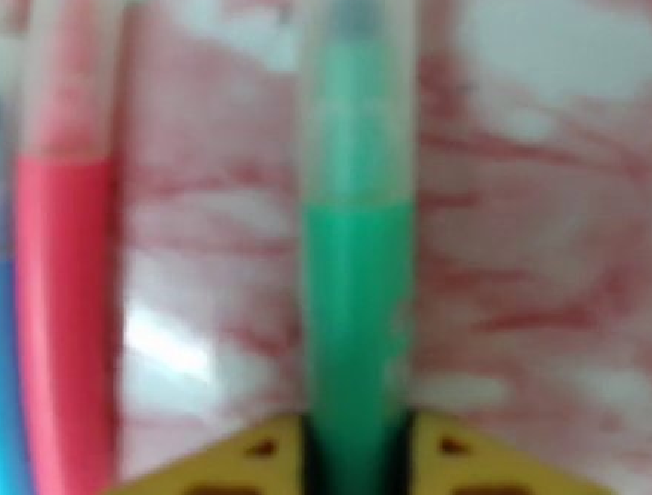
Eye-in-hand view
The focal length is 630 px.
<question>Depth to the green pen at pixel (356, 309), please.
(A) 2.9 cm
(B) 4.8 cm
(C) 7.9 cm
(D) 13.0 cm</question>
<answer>C</answer>
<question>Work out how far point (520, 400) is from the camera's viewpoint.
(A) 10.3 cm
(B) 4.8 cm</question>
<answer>A</answer>
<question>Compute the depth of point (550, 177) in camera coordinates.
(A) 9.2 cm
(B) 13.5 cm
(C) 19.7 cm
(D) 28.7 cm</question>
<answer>A</answer>
